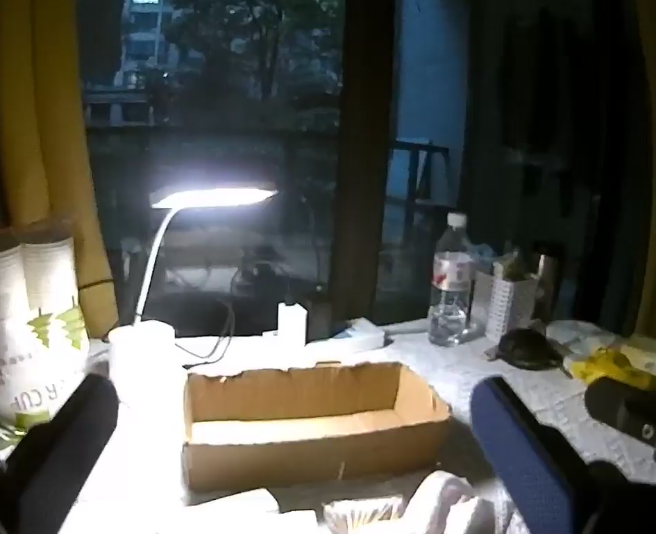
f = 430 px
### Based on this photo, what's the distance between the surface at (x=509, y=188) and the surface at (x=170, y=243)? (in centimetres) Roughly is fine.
Looks like 79cm.

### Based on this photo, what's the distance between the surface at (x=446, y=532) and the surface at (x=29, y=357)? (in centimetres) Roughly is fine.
Looks like 42cm.

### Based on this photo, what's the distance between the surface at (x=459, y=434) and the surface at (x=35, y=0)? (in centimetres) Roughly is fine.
Looks like 76cm.

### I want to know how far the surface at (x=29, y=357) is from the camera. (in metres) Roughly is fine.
Looks like 0.35m.

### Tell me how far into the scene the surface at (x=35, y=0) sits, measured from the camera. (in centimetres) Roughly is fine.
Estimated at 36cm.

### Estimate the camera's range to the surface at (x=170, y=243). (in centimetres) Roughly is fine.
Depth: 68cm.

